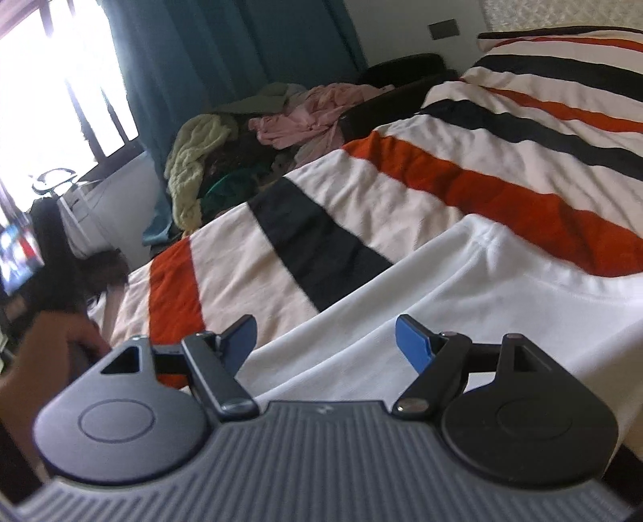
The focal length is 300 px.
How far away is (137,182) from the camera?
1.33 m

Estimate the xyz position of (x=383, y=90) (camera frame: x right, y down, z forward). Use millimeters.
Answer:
(249, -705, 1207)

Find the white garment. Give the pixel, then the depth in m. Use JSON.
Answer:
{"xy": [462, 289], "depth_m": 0.225}

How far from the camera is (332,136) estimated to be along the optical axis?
1034mm

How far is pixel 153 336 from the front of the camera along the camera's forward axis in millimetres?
322

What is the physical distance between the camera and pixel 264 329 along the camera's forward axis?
0.27 metres

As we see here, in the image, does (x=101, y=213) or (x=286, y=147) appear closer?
(x=286, y=147)

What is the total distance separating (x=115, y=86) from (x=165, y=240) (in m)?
1.05

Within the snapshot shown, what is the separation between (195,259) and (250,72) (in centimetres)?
142.7

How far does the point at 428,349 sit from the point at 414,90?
1151 millimetres

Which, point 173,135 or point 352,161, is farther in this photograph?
point 173,135

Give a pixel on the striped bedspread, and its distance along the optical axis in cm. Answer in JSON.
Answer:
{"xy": [402, 181], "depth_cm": 40.3}

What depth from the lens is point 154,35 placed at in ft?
3.65

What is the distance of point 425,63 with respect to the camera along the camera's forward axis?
1.24m

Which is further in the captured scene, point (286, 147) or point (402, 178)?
point (286, 147)

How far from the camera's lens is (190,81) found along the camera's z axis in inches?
50.65

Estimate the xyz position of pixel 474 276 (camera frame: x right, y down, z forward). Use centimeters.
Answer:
(12.3, 2.5, 23.1)

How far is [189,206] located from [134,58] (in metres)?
0.98

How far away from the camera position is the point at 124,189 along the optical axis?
131.3 cm
